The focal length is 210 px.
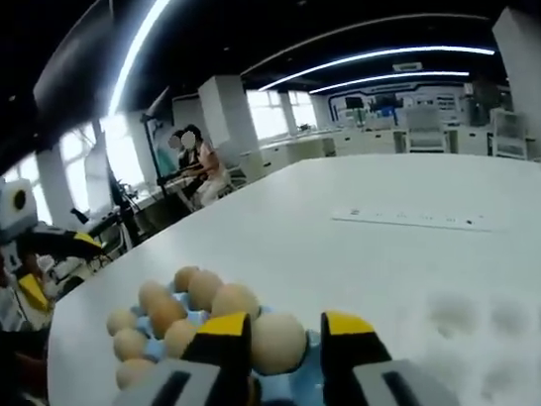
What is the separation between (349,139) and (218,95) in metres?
2.816

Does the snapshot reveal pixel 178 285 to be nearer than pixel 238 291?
No

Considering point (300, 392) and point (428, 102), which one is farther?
point (428, 102)

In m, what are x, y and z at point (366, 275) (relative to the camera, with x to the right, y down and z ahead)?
(0.103, 0.078, 0.198)

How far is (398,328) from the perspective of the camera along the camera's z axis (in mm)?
123

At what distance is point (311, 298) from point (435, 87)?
7759 mm

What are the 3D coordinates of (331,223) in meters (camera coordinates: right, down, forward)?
(0.101, 0.033, 0.333)

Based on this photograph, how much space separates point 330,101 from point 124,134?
19.032 ft

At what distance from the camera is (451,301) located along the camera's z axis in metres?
0.118

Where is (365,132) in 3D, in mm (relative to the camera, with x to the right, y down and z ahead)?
(1091, -853, 2165)

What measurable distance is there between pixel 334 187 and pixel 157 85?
4.326m

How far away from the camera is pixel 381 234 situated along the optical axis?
0.853ft

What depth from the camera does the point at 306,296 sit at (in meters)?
0.197

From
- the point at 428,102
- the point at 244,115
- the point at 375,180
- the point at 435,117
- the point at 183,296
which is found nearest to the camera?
the point at 183,296

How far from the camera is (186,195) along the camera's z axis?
2079 mm

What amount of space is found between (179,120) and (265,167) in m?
2.525

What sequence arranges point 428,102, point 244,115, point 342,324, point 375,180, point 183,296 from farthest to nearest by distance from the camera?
point 428,102 → point 244,115 → point 375,180 → point 183,296 → point 342,324

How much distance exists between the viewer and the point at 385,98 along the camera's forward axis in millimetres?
4135

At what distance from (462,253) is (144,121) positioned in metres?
2.025

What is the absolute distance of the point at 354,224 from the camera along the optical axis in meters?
0.309

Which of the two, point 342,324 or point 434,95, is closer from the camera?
point 342,324

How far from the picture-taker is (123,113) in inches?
129.68

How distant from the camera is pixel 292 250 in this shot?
0.953ft
